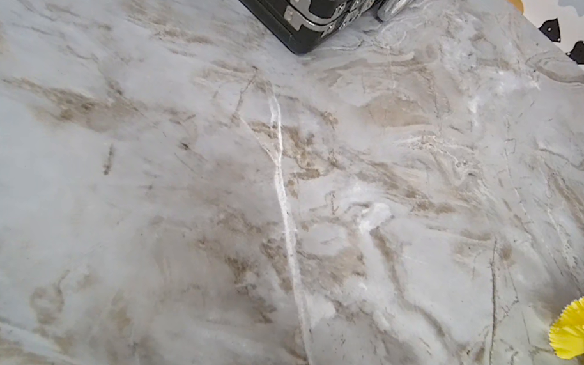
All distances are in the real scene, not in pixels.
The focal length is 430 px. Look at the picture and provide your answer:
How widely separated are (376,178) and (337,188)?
33mm

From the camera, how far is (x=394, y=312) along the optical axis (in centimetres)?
24.2

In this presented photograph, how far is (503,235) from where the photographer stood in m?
0.307

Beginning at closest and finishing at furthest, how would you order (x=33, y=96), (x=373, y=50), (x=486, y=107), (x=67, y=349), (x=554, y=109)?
(x=67, y=349) → (x=33, y=96) → (x=373, y=50) → (x=486, y=107) → (x=554, y=109)

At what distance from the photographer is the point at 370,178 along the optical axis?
283mm

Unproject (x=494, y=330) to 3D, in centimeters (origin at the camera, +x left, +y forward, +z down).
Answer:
(-12.2, 26.4, 8.5)

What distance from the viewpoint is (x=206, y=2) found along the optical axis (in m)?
0.300

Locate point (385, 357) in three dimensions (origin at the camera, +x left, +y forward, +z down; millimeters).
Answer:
(-49, 226, 87)

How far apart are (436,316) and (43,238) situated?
0.212 metres

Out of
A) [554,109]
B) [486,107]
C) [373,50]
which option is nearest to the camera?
[373,50]

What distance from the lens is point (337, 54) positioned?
1.080ft

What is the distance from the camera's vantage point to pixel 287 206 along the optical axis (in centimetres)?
24.7

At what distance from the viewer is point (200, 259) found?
0.693ft

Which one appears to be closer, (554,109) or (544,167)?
(544,167)

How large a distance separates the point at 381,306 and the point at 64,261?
164 mm

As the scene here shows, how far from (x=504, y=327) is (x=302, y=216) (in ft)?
0.465

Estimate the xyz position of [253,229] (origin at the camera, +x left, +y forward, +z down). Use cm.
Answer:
(2.1, 23.1, 2.5)

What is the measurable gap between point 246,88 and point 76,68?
0.099 m

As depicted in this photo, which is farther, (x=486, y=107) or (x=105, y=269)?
(x=486, y=107)

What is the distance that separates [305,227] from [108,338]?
0.380 ft

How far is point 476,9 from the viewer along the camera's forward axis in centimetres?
44.9

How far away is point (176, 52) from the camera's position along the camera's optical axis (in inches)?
10.56

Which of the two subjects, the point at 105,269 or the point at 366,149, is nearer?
the point at 105,269
